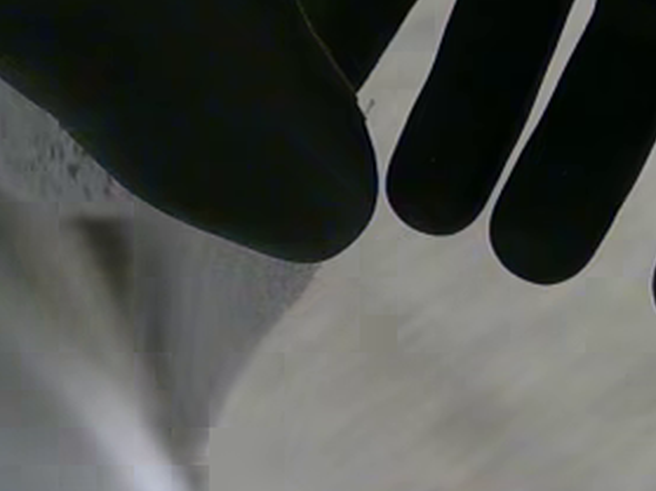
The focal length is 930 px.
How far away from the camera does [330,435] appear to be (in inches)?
21.26

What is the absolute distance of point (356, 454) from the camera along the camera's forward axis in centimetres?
53.6

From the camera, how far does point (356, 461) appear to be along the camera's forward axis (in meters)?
0.536

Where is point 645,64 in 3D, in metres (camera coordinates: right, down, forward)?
(0.044, -0.025, 0.127)

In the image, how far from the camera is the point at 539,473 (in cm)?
51.2

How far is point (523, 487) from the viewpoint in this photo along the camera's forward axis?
1.685 ft

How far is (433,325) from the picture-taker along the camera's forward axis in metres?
0.527

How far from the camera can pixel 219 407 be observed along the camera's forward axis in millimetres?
556

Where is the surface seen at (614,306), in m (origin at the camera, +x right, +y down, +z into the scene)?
(0.160, 0.034, 0.503)

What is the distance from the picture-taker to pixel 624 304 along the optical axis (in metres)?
0.502

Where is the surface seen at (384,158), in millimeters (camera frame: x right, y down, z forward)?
(33, -49, 535)

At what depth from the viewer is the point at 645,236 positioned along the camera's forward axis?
50.0 centimetres
